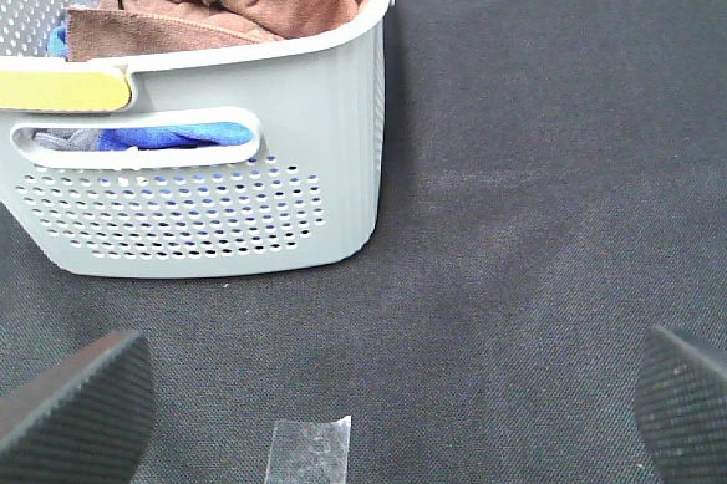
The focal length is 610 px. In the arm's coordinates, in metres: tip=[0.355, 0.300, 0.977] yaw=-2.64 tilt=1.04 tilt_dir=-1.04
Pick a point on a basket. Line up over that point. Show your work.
Basket: at (250, 189)
Going straight down, the gripper lands: below the image
Gap right in the image ≈ -0.084 m
Gap up in the image ≈ 0.176 m
Image right, in the arm's axes = (cos(yaw), sin(yaw)) = (cos(-2.64), sin(-2.64)) = (-0.877, -0.481)
Image up, in the arm's axes = (-sin(yaw), cos(yaw)) = (0.481, -0.877)
Move = gap right × image right + gap up × image up = -0.084 × (-0.877, -0.481) + 0.176 × (0.481, -0.877) = (0.158, -0.114) m
Target = tip + move = (0.355, 0.300) + (0.158, -0.114) = (0.513, 0.186) m
Length of the move = √(0.158² + (-0.114)²) = 0.195 m
Lined up before moving (within 0.02 m)? 0.195 ≥ 0.02, so no
